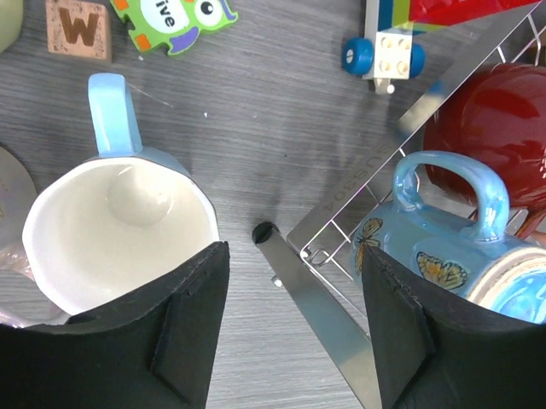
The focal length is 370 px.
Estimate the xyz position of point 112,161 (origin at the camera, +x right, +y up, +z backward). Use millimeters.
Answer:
(-68, 18, -162)

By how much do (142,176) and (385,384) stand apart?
220mm

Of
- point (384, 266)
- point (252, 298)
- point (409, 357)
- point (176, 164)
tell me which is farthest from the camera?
point (252, 298)

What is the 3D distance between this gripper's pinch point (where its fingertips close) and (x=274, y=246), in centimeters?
12.5

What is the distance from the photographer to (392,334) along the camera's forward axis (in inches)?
3.80

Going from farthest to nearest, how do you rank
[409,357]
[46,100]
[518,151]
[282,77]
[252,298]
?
1. [252,298]
2. [282,77]
3. [46,100]
4. [518,151]
5. [409,357]

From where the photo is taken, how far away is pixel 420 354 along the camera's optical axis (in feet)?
0.243

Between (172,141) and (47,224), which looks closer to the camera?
(47,224)

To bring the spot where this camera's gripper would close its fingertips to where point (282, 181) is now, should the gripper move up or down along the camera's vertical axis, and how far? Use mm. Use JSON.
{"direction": "up", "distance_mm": 38}

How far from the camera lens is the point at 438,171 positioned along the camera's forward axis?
259mm

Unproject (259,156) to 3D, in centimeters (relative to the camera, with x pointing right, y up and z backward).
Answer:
(-1.0, 3.8, -29.5)

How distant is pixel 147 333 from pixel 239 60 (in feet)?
0.785

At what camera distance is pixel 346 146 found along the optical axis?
31.3cm

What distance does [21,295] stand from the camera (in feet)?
0.896

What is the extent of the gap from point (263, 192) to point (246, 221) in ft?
0.092

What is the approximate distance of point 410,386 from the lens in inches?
3.20

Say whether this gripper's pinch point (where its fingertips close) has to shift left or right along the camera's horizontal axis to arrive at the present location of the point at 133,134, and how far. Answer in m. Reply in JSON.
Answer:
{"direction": "left", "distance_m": 0.071}

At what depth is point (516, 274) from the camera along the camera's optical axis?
0.569 ft

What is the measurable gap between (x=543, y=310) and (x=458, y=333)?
0.181m

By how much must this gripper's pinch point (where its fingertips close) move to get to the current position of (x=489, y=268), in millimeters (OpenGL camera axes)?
(99, -13, -26)

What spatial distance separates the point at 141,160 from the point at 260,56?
15.2cm

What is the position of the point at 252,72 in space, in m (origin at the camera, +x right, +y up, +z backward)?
(-0.015, 0.099, -0.278)

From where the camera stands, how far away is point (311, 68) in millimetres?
289

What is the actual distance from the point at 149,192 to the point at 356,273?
0.167 m

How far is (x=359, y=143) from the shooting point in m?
0.316

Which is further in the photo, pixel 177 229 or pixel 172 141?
pixel 172 141
